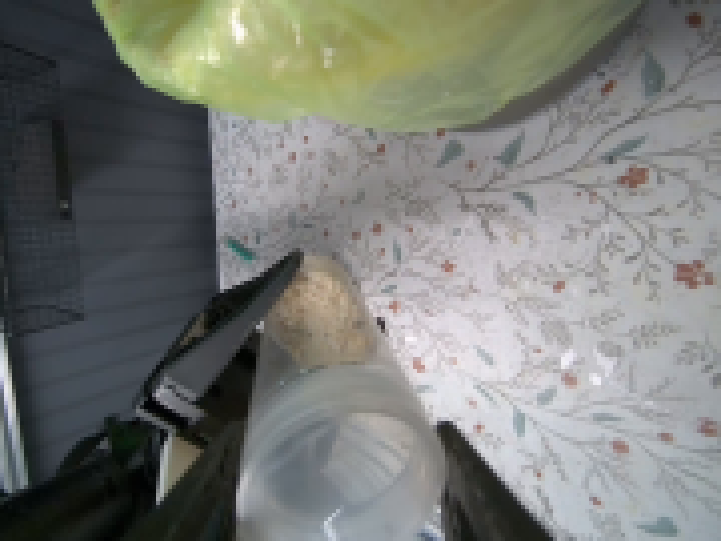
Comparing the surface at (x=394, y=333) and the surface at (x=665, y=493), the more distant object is the surface at (x=394, y=333).
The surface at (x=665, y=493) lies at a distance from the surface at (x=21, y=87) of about 915 mm.
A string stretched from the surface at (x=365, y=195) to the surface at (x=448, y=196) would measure 115 mm.
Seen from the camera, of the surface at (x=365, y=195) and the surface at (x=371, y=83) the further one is the surface at (x=365, y=195).
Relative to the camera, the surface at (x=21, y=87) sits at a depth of 446 mm.
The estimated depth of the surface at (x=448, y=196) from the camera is 335 mm.
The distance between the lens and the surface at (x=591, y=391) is 278 mm.
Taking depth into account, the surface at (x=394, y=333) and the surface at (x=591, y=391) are 204 mm apart.
